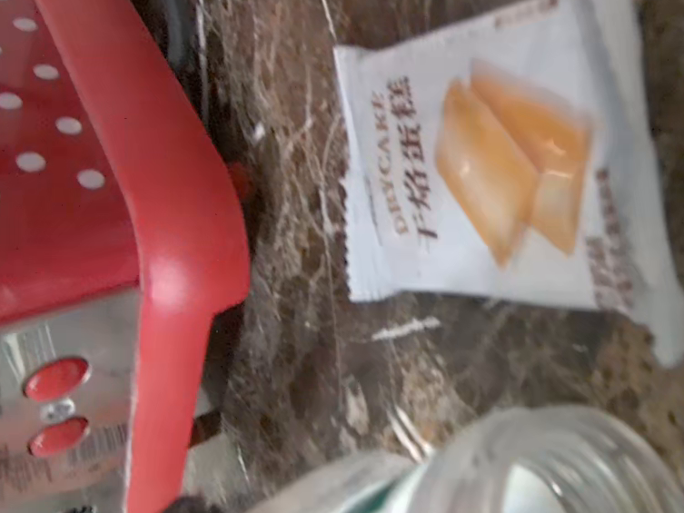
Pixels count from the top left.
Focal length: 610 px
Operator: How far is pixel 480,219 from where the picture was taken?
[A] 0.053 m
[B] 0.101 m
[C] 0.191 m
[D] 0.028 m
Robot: B
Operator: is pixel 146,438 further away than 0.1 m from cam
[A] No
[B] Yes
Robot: B
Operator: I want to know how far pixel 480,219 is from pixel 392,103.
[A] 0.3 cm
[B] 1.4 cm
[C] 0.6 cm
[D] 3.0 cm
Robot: D
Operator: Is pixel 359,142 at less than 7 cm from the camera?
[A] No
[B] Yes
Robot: A
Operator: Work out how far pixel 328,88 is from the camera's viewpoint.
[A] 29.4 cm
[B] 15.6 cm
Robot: B
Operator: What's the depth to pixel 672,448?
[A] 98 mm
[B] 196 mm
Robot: A
